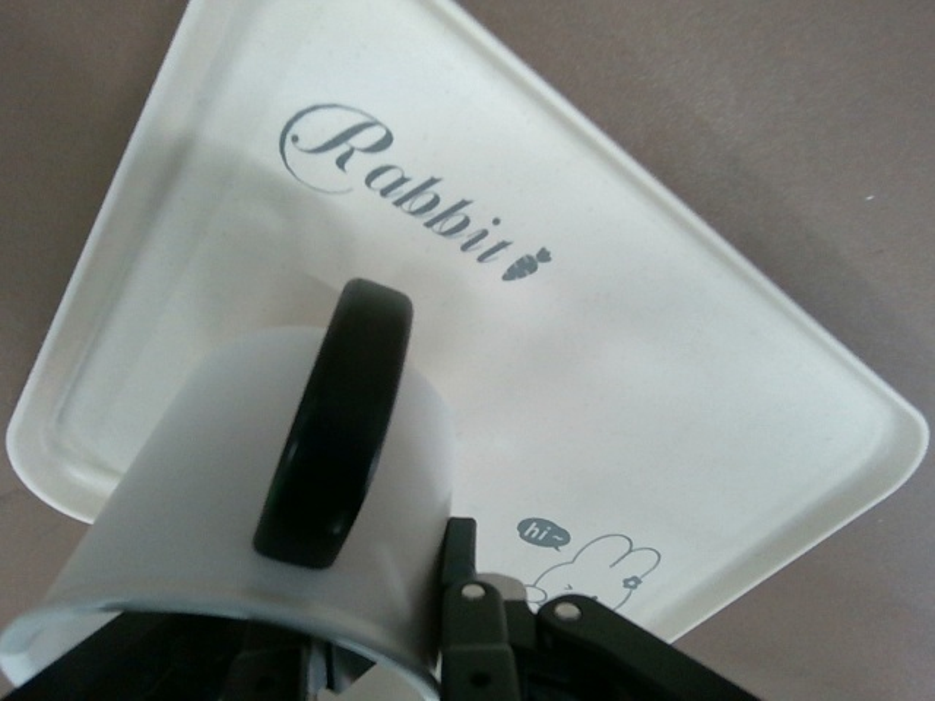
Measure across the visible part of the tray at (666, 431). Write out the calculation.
True size ~ 27.6 cm
Opposite edges: (96, 227), (889, 387)
Size in the image = sqrt((889 - 96)**2 + (387 - 227)**2) = 809 px
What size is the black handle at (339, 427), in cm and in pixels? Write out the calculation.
True size ~ 5.8 cm
Opposite edges: (292, 563), (389, 289)
Size in the image = sqrt((389 - 292)**2 + (563 - 289)**2) = 291 px
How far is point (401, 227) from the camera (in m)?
0.17
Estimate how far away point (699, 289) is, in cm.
19.4
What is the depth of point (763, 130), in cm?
16.8
